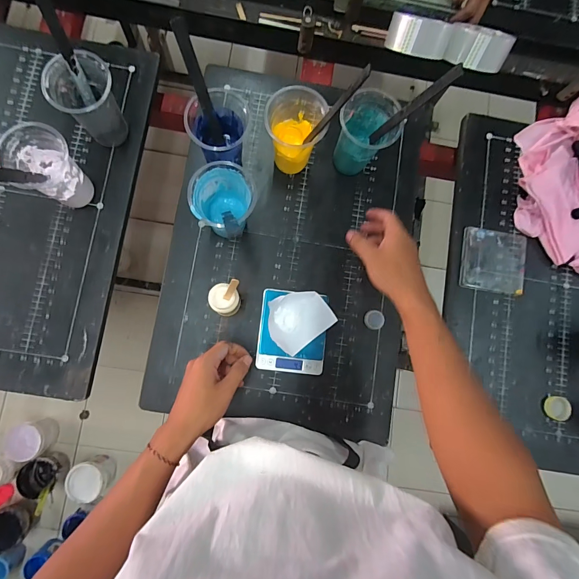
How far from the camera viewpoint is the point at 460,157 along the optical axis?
0.63 m

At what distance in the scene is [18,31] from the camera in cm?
57.4

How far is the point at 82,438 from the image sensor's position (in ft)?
3.98

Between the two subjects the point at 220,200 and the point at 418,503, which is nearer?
the point at 418,503

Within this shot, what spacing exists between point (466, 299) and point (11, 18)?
107.7cm

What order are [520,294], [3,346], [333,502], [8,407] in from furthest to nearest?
[8,407] > [520,294] > [3,346] > [333,502]

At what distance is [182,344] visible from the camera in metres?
0.53

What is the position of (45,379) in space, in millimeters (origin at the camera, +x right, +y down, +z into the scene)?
(-377, 139, 496)

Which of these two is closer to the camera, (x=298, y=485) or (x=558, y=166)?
(x=298, y=485)

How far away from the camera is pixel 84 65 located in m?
0.46

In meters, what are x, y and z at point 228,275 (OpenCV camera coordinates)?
(-0.102, -0.023, 0.548)

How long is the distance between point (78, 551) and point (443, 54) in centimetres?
85.2

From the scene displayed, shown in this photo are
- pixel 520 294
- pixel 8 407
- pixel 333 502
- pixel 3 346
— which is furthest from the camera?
pixel 8 407

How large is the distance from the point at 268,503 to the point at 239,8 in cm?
76.5

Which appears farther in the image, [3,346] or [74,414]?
[74,414]

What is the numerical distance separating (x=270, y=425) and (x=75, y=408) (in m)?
1.14

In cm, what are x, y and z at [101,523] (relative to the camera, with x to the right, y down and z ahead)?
(-19.6, 24.3, 33.4)

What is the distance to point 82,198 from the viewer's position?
52.3 cm

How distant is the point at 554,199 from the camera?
58.9 centimetres

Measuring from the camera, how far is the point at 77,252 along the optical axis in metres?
0.52

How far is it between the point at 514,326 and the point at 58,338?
742 millimetres

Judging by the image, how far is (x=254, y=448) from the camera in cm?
36.1

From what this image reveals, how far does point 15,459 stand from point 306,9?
1.49m
